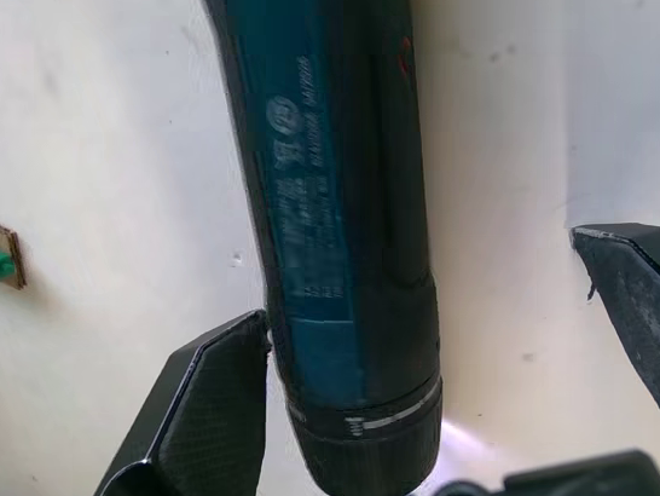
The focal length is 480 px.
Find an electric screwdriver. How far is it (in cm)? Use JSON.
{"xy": [316, 48], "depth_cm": 7.2}
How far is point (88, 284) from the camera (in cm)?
14.3
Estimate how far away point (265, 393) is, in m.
0.10
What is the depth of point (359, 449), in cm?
9.9
